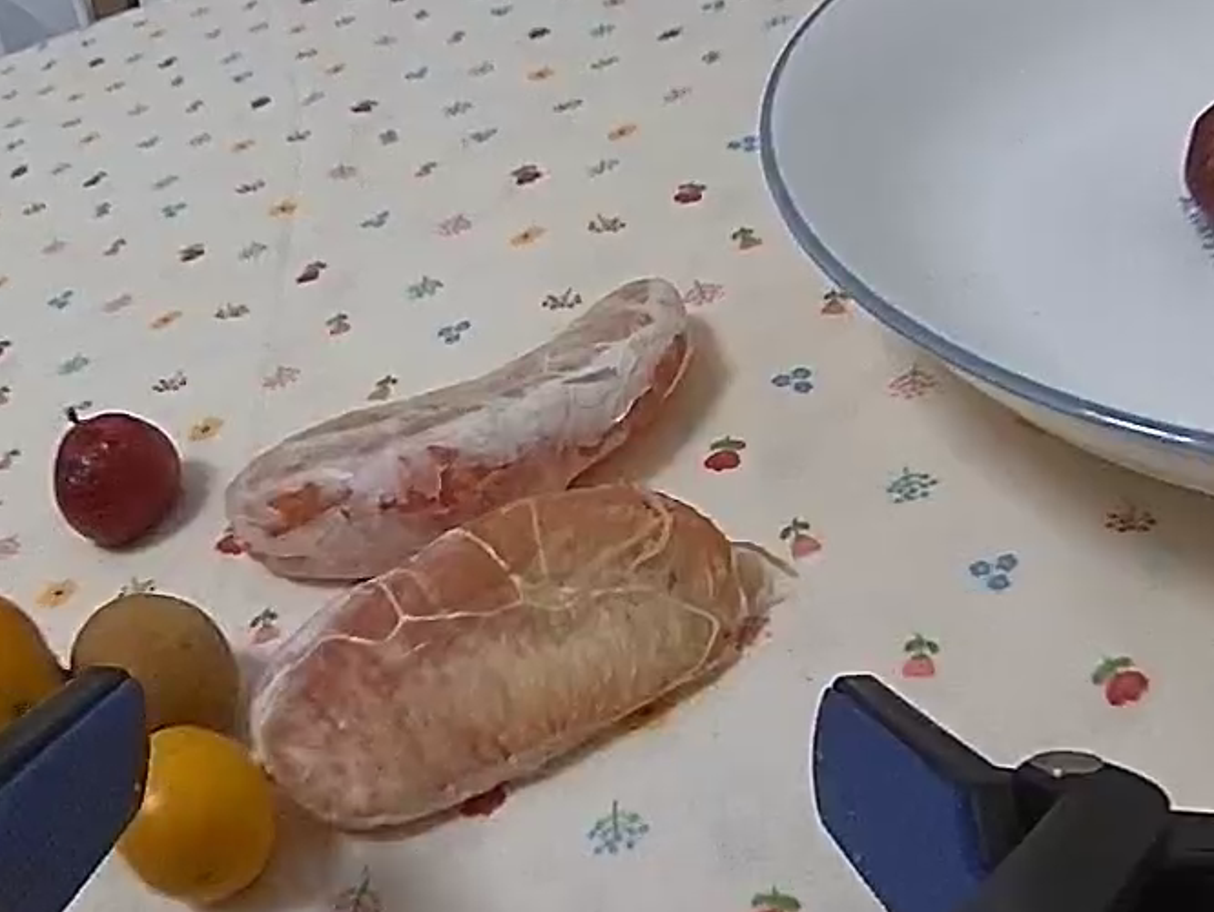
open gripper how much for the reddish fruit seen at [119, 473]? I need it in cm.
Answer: Roughly 2.4cm.
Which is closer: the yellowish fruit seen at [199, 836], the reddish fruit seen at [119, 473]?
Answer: The yellowish fruit.
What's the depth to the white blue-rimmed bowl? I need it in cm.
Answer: Roughly 25.9cm.
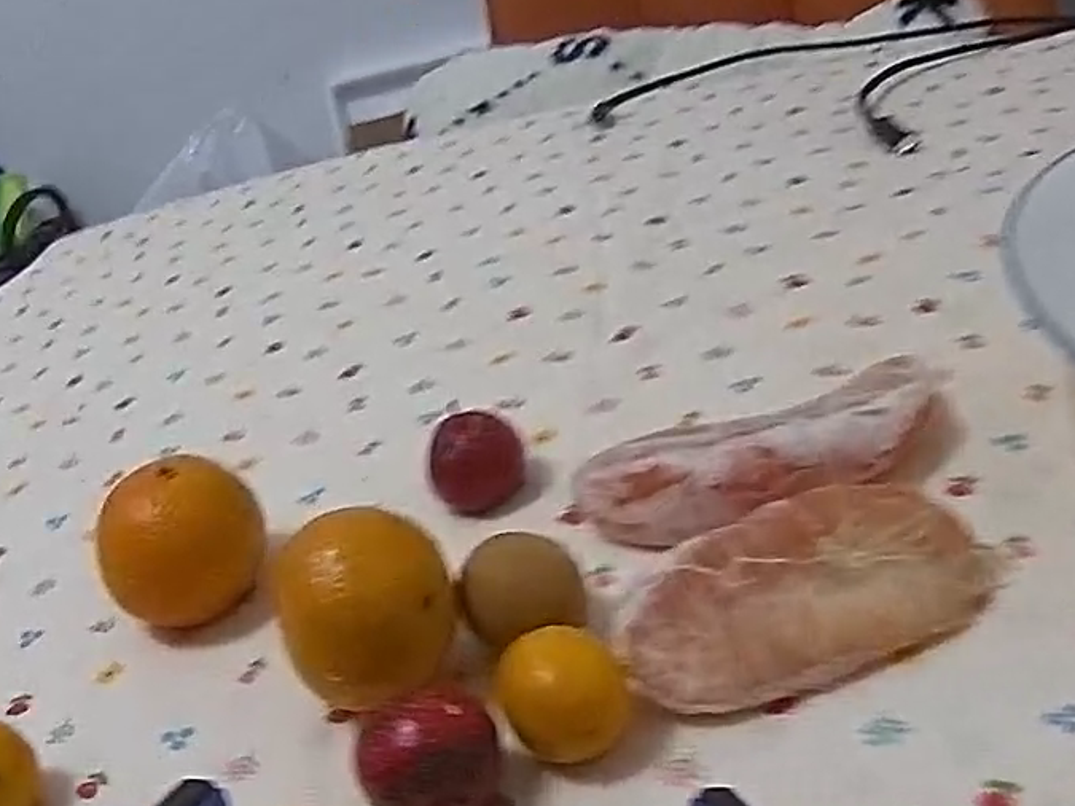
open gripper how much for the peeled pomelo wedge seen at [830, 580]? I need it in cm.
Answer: Roughly 3.6cm.
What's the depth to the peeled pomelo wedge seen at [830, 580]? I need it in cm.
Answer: Roughly 21.2cm.
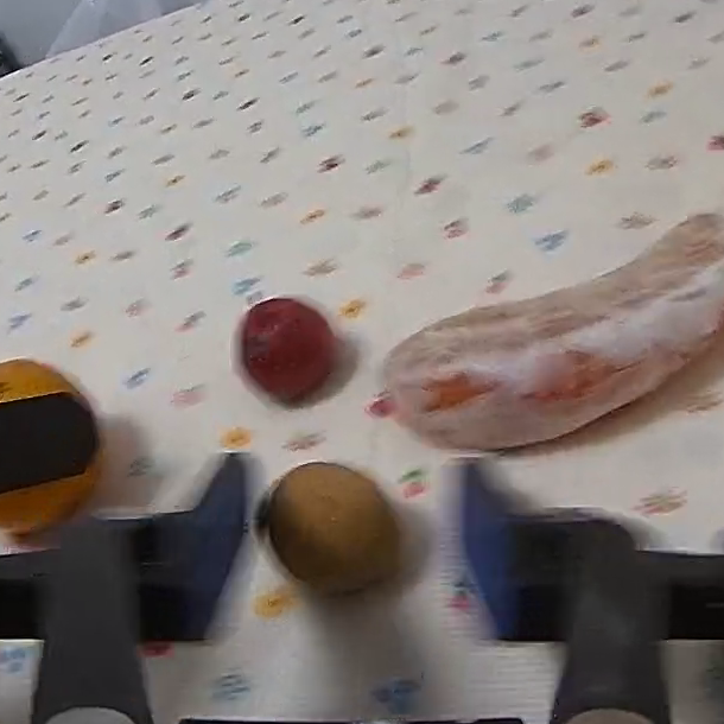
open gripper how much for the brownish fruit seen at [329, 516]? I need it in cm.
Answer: Roughly 2.3cm.
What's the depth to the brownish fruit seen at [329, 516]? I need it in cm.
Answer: Roughly 15.5cm.
